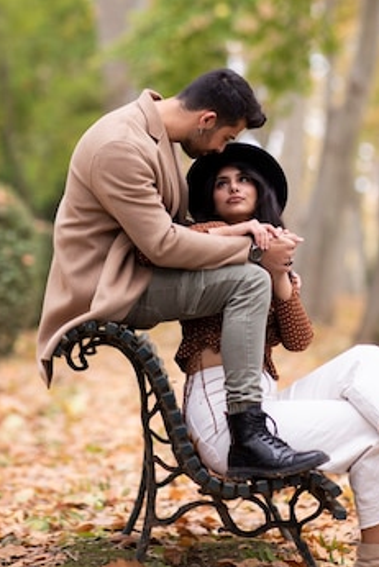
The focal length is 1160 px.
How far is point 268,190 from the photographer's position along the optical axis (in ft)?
15.6

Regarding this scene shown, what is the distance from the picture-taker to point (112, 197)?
14.1 feet

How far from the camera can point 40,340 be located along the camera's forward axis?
4633 millimetres

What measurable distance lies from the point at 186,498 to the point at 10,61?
18.9m

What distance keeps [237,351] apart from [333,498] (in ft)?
2.12

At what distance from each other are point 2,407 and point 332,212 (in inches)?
410

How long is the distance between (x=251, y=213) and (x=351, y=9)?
19076 millimetres

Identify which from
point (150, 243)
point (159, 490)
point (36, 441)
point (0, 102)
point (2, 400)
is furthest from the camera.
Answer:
point (0, 102)

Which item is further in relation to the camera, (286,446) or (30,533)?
(30,533)

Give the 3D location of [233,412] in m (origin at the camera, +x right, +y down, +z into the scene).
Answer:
(0.16, 0.47, 4.30)

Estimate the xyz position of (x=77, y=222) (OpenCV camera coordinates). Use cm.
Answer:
(-43, -24, 449)

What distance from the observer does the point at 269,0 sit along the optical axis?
49.7 ft

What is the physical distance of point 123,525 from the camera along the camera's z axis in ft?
18.0

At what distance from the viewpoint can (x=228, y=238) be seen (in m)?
4.35

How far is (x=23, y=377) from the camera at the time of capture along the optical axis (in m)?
12.1

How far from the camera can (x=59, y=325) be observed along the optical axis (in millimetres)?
4597

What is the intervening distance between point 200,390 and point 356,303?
30130mm

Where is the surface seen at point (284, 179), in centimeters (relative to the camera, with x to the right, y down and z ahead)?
(39, -43, 476)

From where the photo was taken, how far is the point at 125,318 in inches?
176

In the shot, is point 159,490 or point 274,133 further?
point 274,133

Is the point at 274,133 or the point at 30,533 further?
the point at 274,133

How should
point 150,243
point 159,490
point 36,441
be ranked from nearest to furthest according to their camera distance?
point 150,243, point 159,490, point 36,441

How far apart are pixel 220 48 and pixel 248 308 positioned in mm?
12359
